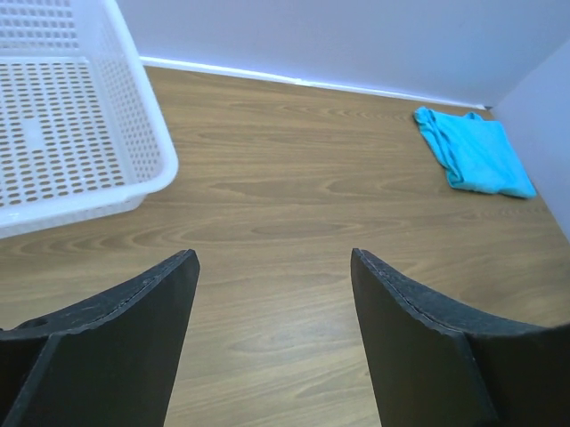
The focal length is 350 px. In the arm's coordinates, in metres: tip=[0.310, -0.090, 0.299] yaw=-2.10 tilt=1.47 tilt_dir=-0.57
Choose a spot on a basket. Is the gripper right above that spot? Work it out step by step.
Basket: pixel (80, 129)
Where the gripper would land: (196, 368)
Error right in the picture ≈ -0.191 m
Error up in the picture ≈ 0.281 m
Picture right, in the arm's axes = (cos(yaw), sin(yaw)) = (cos(-2.10), sin(-2.10)) = (-0.505, -0.863)
Picture up, in the arm's axes = (-sin(yaw), cos(yaw)) = (0.863, -0.505)
Move = error right * picture right + error up * picture up = -0.191 * (-0.505, -0.863) + 0.281 * (0.863, -0.505) = (0.339, 0.023) m
Goal = tip + move = (0.310, -0.090) + (0.339, 0.023) = (0.649, -0.067) m
Distance to move = sqrt(0.339^2 + 0.023^2) = 0.340 m
Lined up (within 0.02 m)? 0.340 >= 0.02, so no
